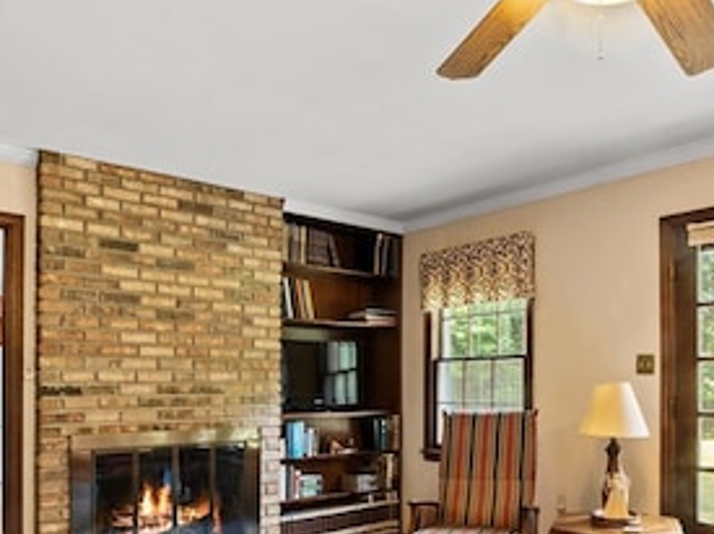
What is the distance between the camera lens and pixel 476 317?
475 cm

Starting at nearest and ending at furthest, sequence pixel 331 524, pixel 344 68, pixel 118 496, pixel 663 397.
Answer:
1. pixel 344 68
2. pixel 663 397
3. pixel 118 496
4. pixel 331 524

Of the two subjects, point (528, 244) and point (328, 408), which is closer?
point (528, 244)

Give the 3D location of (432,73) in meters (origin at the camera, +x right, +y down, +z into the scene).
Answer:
(0.33, -0.77, 2.88)

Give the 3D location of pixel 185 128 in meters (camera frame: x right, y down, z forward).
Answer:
(-0.80, -0.65, 3.66)

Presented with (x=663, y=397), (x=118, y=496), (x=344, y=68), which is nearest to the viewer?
(x=344, y=68)

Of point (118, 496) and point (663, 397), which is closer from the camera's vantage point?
point (663, 397)

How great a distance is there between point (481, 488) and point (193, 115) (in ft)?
7.80

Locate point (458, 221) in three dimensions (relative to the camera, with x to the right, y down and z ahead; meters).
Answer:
(0.77, -0.31, 4.97)

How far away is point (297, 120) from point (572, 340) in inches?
79.2

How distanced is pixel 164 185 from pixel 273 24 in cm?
207

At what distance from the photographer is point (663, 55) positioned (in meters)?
2.58

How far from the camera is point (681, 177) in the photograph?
11.6ft

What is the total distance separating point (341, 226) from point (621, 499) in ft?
10.2

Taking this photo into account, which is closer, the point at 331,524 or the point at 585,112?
the point at 585,112

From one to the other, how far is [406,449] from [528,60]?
3343 millimetres

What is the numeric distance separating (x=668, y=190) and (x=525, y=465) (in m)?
1.71

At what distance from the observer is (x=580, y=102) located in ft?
10.1

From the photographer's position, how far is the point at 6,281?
3996 mm

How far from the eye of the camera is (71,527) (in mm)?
3879

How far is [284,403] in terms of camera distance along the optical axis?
495cm

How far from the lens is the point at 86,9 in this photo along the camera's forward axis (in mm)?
2575

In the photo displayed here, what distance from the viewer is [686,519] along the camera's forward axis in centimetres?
323
